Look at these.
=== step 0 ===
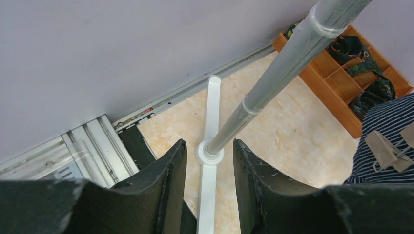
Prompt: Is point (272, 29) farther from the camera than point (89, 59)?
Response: Yes.

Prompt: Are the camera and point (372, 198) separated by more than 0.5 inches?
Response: Yes.

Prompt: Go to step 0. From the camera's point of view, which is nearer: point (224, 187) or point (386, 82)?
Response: Point (224, 187), I think.

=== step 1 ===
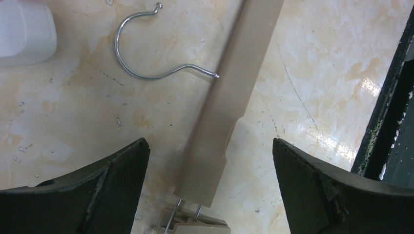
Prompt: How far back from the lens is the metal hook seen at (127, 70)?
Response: Approximately 5.8 inches.

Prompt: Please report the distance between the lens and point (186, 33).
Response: Its depth is about 6.4 inches.

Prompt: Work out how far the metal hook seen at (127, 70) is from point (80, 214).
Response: My estimate is 4.1 inches.

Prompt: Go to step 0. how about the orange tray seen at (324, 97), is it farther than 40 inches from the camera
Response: No.

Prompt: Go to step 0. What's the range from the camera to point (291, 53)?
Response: Roughly 5.6 inches from the viewpoint.

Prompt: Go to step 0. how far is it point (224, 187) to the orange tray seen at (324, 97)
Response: roughly 14.4 inches

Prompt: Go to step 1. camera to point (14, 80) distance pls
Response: Maybe 5.1 inches.

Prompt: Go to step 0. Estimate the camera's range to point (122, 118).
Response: 19.3 inches or so.

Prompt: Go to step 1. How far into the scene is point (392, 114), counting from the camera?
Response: Roughly 9.3 inches from the viewpoint.

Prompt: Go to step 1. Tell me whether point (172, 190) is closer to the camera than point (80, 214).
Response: No.

